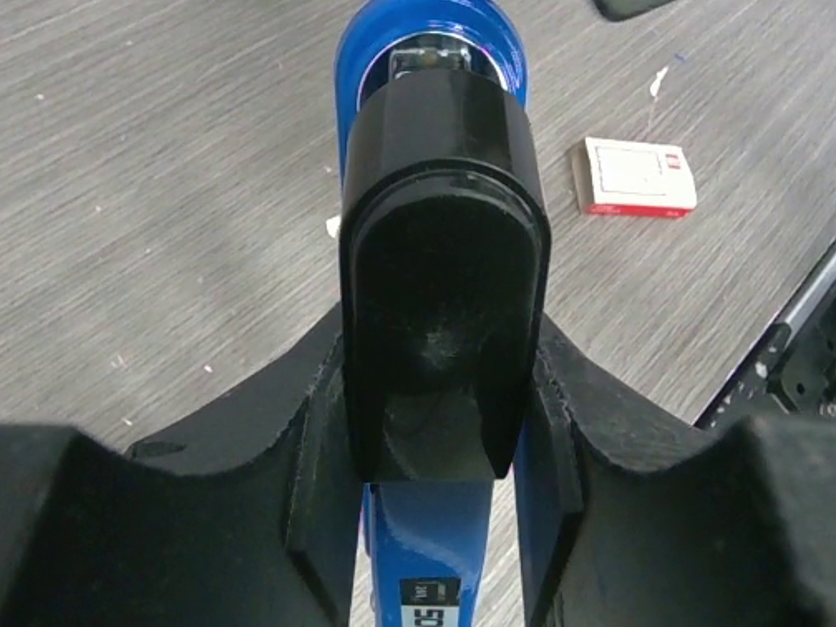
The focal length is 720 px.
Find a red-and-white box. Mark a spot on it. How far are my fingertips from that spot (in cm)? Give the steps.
Where the fingertips would meet: pixel (436, 319), depth ≈ 14.9 cm
Red-and-white box: pixel (632, 174), depth ≈ 38.5 cm
Forward = object depth - fingertip depth = 38.5 - 14.9 = 23.6 cm
Right of the fingertips ≈ 10.1 cm
Down from the fingertips ≈ -4.9 cm
Total distance = √(forward² + right² + down²) = √(23.6² + 10.1² + (-4.9)²) = 26.1 cm
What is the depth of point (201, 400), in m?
0.280
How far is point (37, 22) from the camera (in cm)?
30.0
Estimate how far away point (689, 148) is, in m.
0.433
